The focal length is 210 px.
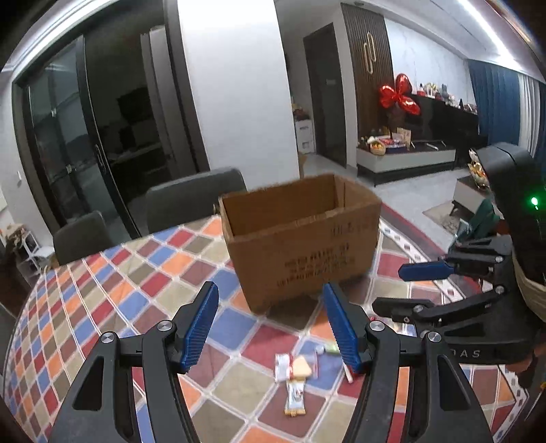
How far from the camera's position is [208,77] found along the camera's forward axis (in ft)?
3.080

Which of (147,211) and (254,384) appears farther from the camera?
(147,211)

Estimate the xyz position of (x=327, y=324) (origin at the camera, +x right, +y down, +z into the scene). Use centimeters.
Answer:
(8.8, 14.4, 29.5)

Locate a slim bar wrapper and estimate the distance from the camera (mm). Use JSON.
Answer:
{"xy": [295, 397], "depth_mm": 201}

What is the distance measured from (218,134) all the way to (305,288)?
1.138 m

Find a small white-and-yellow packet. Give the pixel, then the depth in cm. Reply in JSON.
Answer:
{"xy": [296, 368], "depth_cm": 23.7}

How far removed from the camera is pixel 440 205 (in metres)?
1.679

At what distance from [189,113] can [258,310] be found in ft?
3.848

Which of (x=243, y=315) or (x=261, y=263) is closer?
(x=261, y=263)

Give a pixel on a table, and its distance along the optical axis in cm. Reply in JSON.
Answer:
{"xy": [143, 273], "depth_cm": 45.0}

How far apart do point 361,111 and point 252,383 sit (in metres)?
2.614

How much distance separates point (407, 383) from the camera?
0.602ft

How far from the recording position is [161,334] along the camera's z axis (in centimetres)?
6.8

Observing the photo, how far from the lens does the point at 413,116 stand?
80.06 inches

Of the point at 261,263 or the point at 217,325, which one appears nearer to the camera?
the point at 261,263

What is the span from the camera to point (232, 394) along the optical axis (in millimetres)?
220

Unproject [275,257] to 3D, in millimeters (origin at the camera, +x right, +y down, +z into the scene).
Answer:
(7, 33, 273)

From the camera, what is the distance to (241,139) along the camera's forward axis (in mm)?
1213

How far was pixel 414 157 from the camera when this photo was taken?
80.14 inches

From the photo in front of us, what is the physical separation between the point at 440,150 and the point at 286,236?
3239 mm
